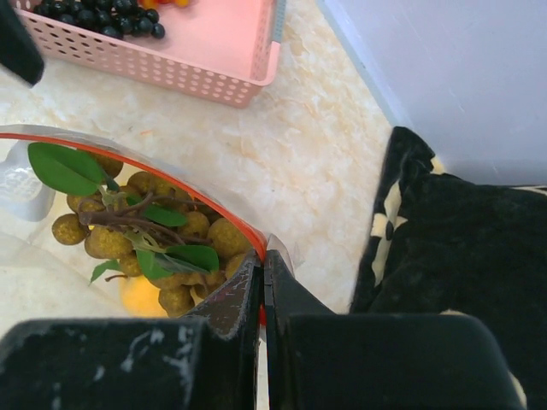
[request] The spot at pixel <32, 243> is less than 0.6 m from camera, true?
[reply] yes
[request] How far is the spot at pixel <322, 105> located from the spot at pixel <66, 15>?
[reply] 0.343 m
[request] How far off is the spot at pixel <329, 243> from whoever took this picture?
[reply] 0.477 m
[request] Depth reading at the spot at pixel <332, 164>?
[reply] 0.501 m
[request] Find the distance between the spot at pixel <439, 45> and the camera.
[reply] 0.466 m
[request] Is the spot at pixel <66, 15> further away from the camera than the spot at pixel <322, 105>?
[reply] no
